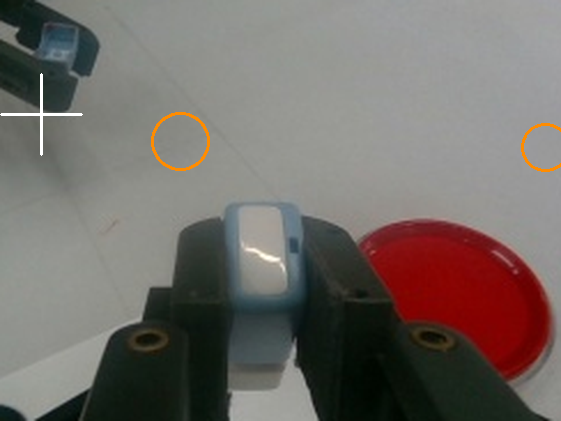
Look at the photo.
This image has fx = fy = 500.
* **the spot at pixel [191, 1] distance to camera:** 409 mm
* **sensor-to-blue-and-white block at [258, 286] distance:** 87 mm
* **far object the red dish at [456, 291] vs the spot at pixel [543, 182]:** The spot at pixel [543, 182]
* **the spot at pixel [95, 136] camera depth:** 289 mm
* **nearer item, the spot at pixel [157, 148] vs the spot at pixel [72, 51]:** The spot at pixel [72, 51]
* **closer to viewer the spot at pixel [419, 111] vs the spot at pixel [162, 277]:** The spot at pixel [162, 277]
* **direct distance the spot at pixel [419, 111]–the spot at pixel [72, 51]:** 196 mm
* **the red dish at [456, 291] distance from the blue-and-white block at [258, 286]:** 140 mm
